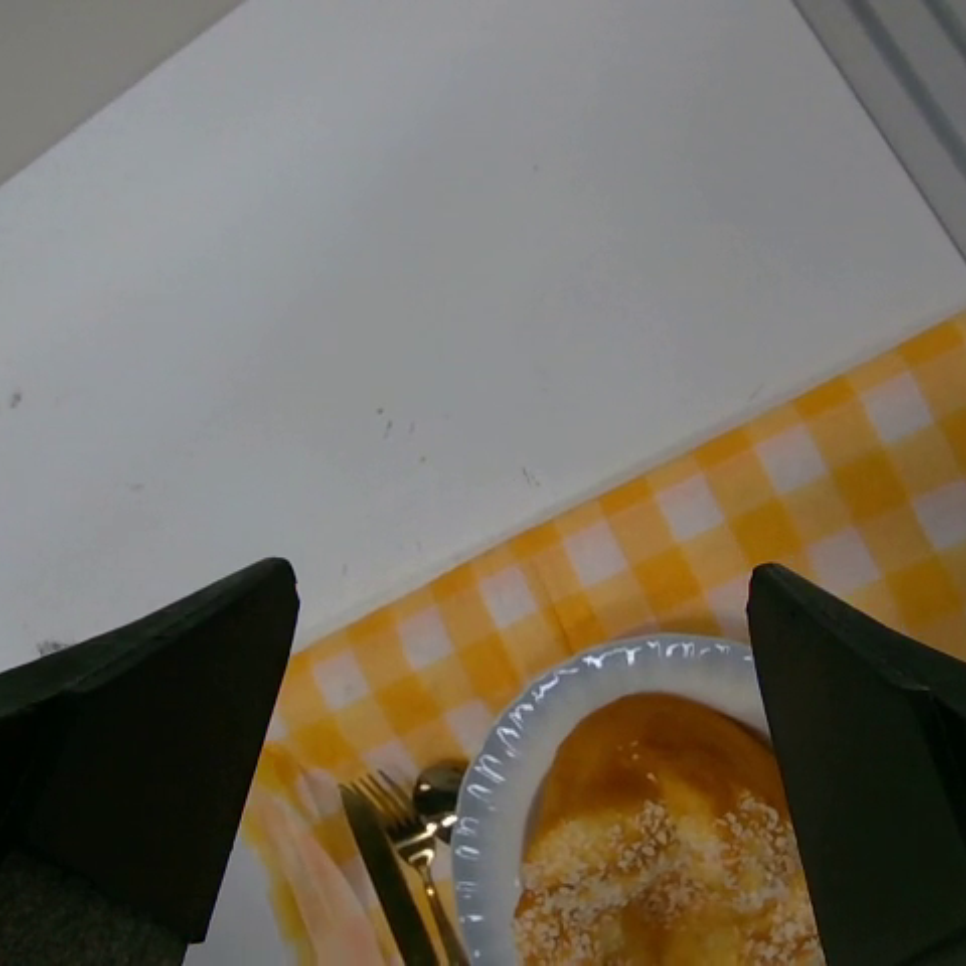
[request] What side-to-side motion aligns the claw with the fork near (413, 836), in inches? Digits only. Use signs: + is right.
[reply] -2.5
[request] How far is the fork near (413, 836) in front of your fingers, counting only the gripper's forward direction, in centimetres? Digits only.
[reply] 3.7
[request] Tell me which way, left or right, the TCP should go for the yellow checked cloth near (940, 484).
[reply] right
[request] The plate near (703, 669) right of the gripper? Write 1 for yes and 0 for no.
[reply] 1
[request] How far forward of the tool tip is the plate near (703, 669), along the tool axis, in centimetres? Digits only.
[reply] 7.7
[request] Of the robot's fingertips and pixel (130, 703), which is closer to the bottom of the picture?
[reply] pixel (130, 703)
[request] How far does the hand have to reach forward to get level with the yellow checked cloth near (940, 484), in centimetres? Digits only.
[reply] 14.2
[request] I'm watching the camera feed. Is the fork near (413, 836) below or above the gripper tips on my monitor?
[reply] below
